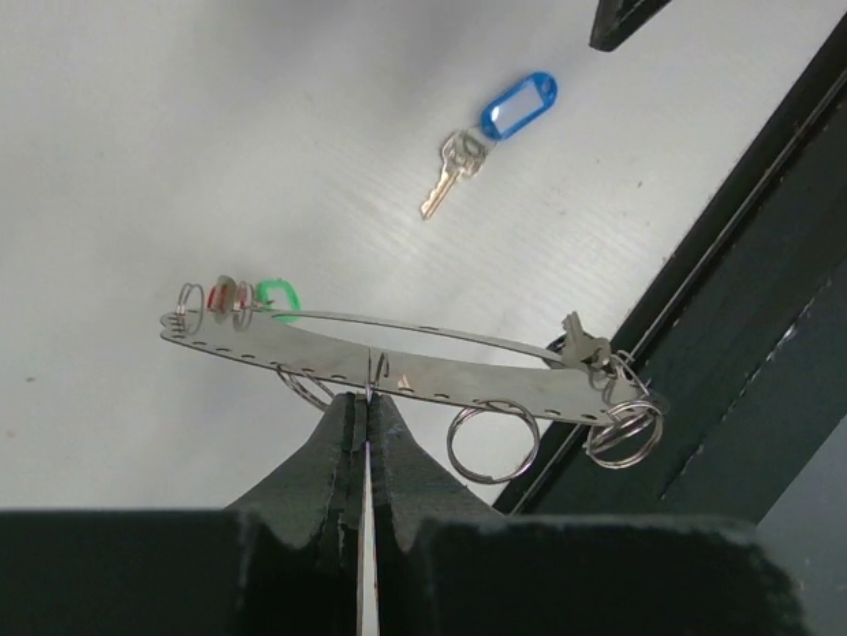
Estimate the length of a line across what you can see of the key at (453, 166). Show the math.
Physical size ≈ 5.1 cm
Edge pixels: (421, 210), (475, 138)
Size in the image = √((475 − 421)² + (210 − 138)²) = 90 px
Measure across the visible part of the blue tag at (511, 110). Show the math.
Physical size ≈ 5.0 cm
Edge pixels: (482, 133), (553, 80)
Size in the image = √((553 − 482)² + (133 − 80)²) = 89 px
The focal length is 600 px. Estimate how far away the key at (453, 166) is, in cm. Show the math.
Distance = focal length × physical size ÷ size in the image = 600 × 5.1 ÷ 90 = 34.0 cm
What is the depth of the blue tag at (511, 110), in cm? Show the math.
Distance = focal length × physical size ÷ size in the image = 600 × 5.0 ÷ 89 = 33.7 cm
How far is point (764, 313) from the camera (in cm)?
36.1
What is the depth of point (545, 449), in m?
0.365
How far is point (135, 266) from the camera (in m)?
0.339
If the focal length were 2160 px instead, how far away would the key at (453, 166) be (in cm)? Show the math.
Distance = focal length × physical size ÷ size in the image = 2160 × 5.1 ÷ 90 = 122.4 cm
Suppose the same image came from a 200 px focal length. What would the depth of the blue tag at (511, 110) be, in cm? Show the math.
Distance = focal length × physical size ÷ size in the image = 200 × 5.0 ÷ 89 = 11.2 cm
